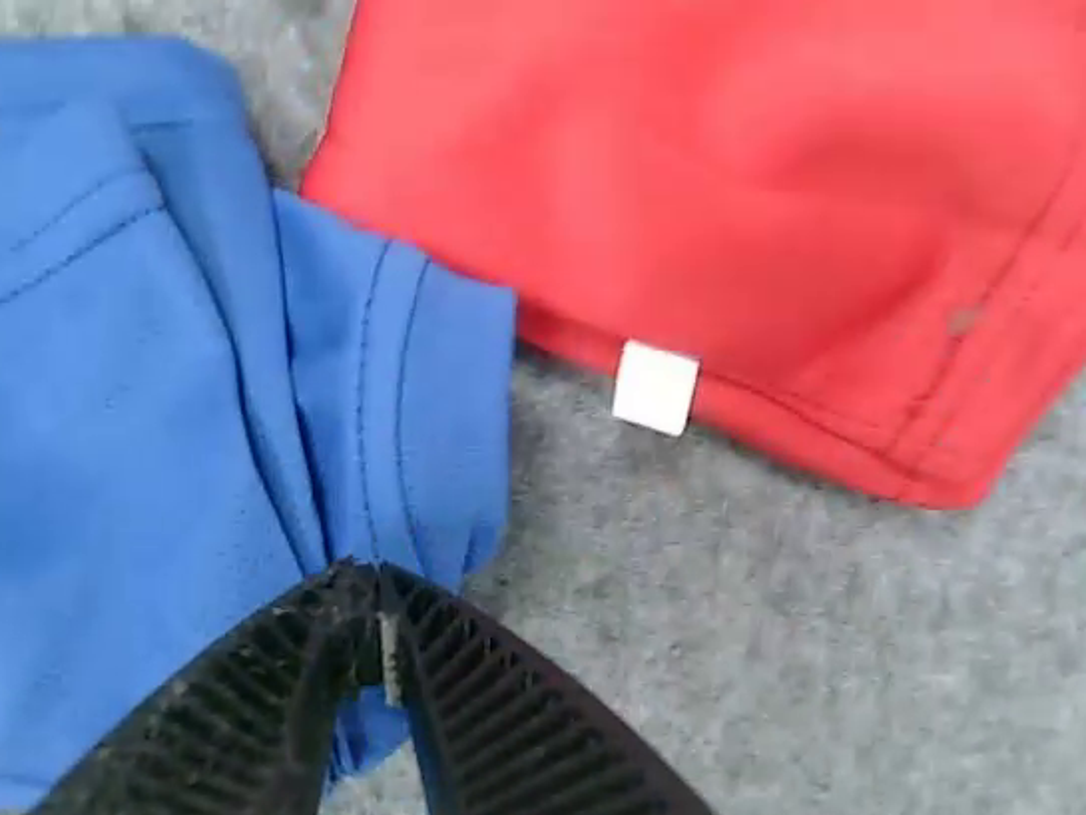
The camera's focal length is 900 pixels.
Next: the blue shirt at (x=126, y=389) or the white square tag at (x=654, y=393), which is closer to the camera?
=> The blue shirt
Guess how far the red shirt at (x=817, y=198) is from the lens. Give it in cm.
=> 16.5 cm
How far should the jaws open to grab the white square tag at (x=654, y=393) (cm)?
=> 1.5 cm
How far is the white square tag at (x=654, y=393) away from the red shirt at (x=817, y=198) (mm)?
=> 45 mm
